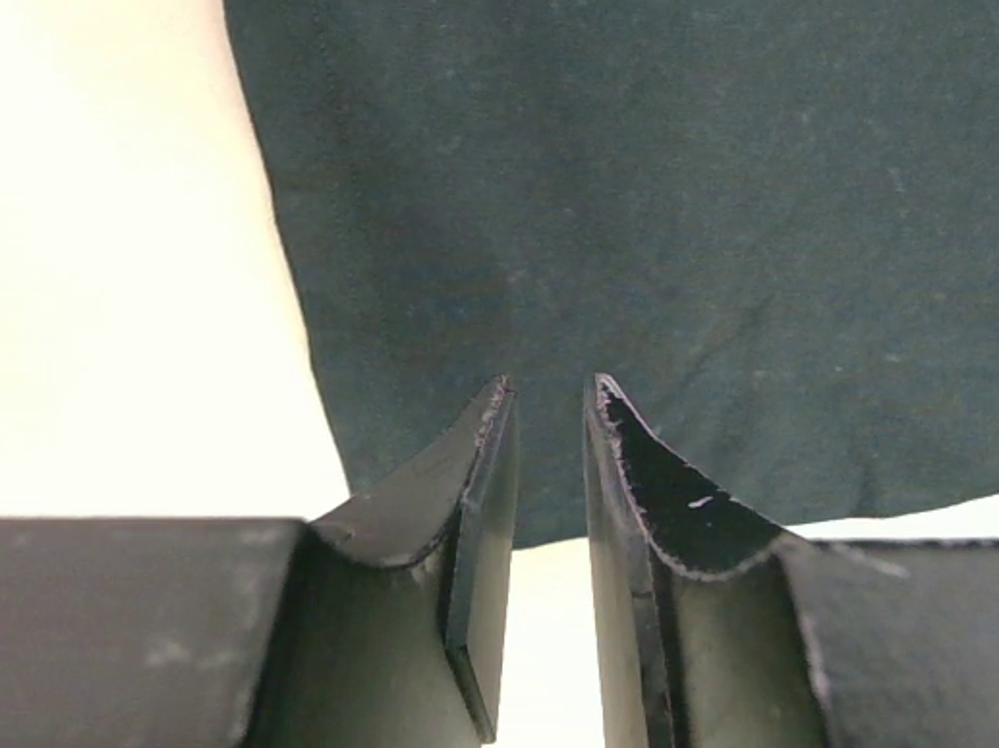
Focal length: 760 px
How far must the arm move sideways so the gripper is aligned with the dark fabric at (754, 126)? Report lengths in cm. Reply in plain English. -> 5 cm to the right.
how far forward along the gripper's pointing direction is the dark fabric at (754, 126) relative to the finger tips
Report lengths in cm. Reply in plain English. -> Roughly 7 cm.
